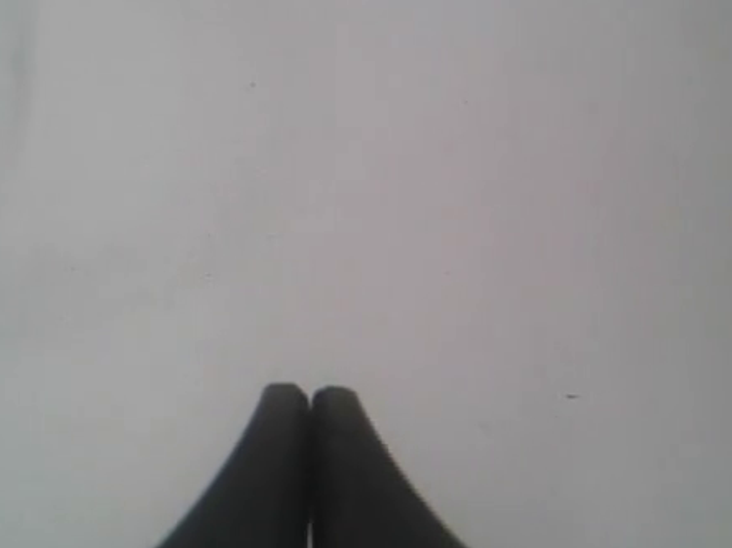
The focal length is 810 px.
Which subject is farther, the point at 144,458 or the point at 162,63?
the point at 162,63

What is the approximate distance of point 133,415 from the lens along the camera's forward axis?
347 mm

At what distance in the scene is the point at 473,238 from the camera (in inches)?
15.44

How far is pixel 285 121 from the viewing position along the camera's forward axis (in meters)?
0.393

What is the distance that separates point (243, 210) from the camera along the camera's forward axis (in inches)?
14.89

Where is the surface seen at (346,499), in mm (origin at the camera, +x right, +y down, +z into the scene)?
(-2, 24, 86)

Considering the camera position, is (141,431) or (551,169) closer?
(141,431)

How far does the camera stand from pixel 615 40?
1.424 feet

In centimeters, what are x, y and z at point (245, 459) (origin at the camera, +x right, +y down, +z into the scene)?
(-1.4, 2.1, 9.3)

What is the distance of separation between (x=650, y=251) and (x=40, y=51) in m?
0.309

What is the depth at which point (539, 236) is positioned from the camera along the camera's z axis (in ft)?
1.304

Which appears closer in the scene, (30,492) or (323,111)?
(30,492)

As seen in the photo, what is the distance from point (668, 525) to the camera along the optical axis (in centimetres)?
37.0

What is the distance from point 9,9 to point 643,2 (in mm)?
326

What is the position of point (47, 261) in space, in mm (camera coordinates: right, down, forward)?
(-143, -5, 357)

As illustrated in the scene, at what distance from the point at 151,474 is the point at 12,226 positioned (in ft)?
0.419

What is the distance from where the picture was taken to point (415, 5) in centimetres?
42.2

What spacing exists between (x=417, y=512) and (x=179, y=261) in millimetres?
299

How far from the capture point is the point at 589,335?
0.388 meters

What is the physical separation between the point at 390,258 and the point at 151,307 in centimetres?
11.3

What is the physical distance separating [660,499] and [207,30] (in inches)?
11.94
